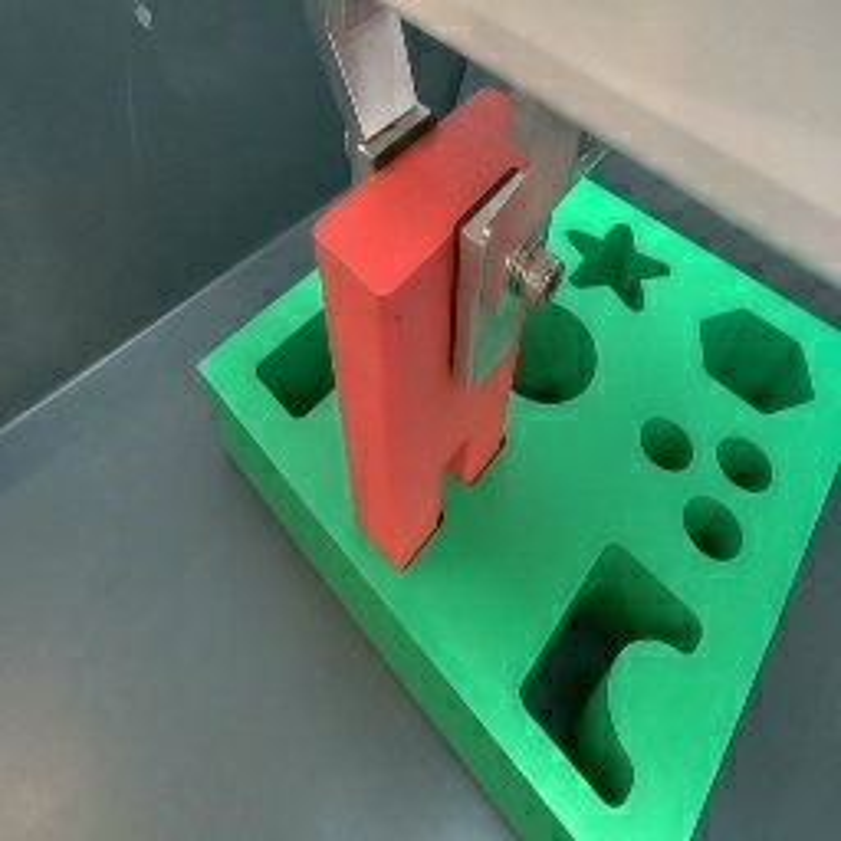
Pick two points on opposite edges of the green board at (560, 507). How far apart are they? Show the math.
True span ~ 24.4 cm
Opposite edges: (377, 649), (810, 317)
Apparent span = sqrt((810 - 377)**2 + (649 - 317)**2) = 546 px
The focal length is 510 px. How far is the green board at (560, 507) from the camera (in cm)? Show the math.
Distance = focal length * true span / apparent span = 510 * 24.4 / 546 = 22.8 cm
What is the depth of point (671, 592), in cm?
18.7
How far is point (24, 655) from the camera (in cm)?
22.2
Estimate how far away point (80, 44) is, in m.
0.254
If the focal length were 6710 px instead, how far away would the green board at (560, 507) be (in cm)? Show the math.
Distance = focal length * true span / apparent span = 6710 * 24.4 / 546 = 299.9 cm
